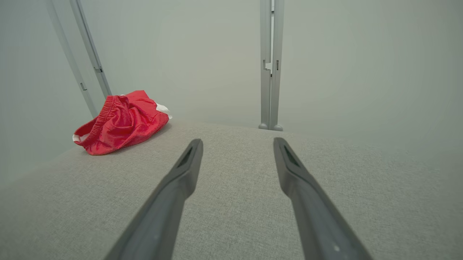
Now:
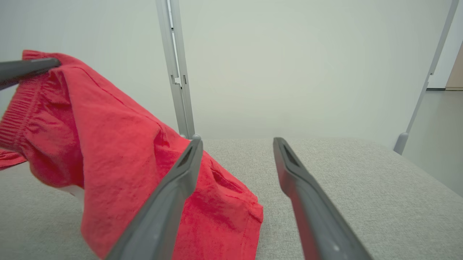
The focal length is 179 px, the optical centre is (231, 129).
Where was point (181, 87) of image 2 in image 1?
[271, 74]
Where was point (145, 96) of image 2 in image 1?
[233, 82]
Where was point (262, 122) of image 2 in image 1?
[364, 122]
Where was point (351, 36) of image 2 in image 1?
out of view
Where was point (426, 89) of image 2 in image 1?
out of view
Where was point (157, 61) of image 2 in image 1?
[251, 45]
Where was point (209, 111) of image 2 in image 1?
[299, 102]
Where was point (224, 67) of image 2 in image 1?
[327, 52]
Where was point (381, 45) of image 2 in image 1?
out of view
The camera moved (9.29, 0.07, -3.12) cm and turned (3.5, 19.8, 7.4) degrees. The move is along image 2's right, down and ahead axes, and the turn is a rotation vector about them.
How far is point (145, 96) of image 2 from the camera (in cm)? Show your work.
In image 1: (233, 82)
Lens distortion: small
With the camera's turn undone = (233, 82) rotated by (-3.5, -19.8, -7.4) degrees = (164, 95)
Shift in x = 164 - 145 = 19 px
Pixels from centre = 164 - 231 = -67 px
Depth = (focal length * move right - pixels from centre * move ahead) / shift = (179 * 9.29 - (-67) * (-3.12)) / 19 = (1662.91 - 209.04) / 19 = 1453.87 / 19 = 76.5 cm
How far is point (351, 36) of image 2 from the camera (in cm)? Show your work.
In image 1: out of view, so can't triangulate
Estimated depth ~ 62.6 cm
